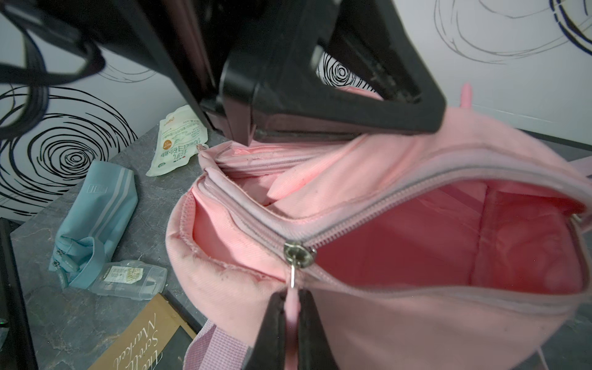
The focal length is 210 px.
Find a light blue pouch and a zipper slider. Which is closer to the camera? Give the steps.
Light blue pouch: pixel (89, 234), depth ≈ 34.1 cm
Zipper slider: pixel (299, 255), depth ≈ 8.5 cm
Comparison: 8.5 < 34.1
Answer: zipper slider
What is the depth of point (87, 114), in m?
0.53
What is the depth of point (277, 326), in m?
0.07
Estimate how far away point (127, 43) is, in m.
0.06
